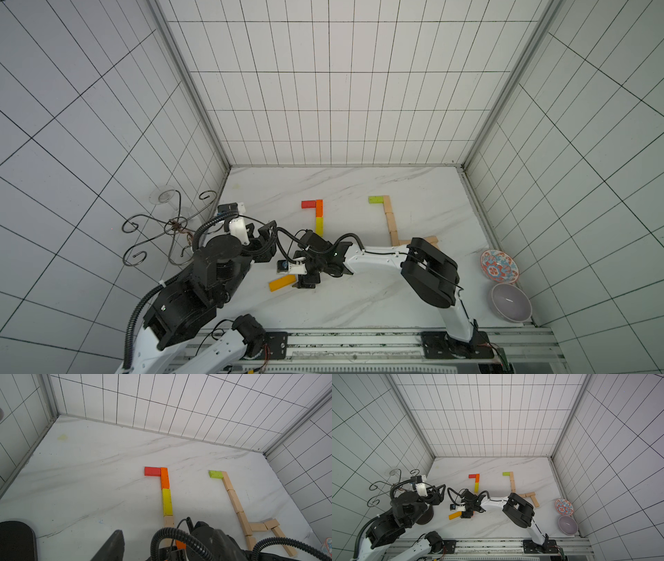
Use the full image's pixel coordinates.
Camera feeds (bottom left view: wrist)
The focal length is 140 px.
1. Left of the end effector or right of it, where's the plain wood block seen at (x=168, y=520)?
right
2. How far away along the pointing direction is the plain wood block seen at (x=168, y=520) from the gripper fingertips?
approx. 0.24m
